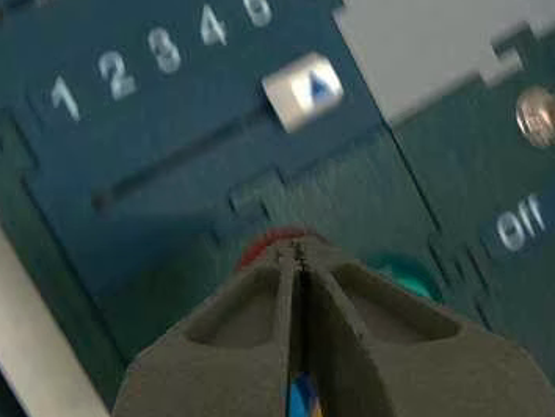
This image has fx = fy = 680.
Prompt: distance camera the bottom slider
Response: ~196mm.

Prompt: Planning a pinch grasp on the bottom slider: how wide is it?
Response: ~21mm.

